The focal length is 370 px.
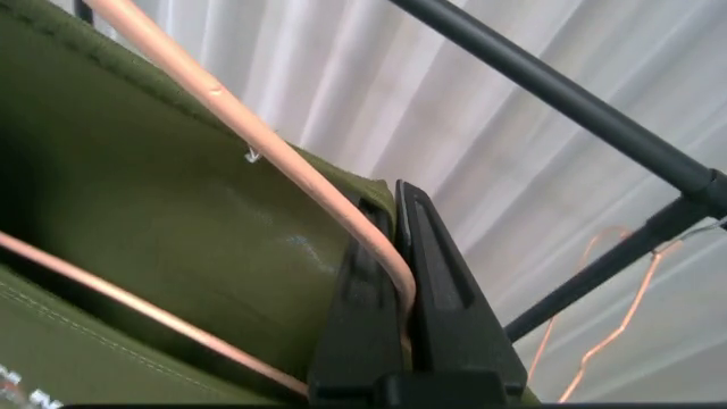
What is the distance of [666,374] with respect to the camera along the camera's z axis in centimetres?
104.8

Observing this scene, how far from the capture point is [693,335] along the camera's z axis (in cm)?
95.7

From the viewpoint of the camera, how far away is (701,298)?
2.973 feet

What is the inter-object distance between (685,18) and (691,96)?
153 mm

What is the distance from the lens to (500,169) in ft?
3.207

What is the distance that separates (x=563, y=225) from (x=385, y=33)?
2.283 ft

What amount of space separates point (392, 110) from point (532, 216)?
486mm

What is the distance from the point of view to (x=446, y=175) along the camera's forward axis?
105.4cm

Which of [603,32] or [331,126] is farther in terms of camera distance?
[331,126]

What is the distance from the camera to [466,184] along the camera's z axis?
1042 millimetres

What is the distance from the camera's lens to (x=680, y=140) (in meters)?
0.776

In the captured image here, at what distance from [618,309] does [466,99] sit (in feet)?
2.408

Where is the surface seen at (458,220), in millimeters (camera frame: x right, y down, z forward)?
(296, 55, 1105)

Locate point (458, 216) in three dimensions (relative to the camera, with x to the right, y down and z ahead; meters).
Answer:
(0.294, 0.041, 1.098)

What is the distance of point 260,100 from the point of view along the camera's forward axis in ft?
3.922

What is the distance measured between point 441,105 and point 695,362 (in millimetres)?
1004

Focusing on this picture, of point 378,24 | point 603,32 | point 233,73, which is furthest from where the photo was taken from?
point 233,73

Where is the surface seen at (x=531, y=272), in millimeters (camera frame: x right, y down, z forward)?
(512, 208, 1091)

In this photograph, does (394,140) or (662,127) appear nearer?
(662,127)

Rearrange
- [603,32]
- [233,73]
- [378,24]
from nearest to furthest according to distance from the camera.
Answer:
[603,32]
[378,24]
[233,73]

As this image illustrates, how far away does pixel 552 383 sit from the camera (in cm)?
124.9

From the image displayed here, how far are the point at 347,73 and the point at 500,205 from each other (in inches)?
22.36
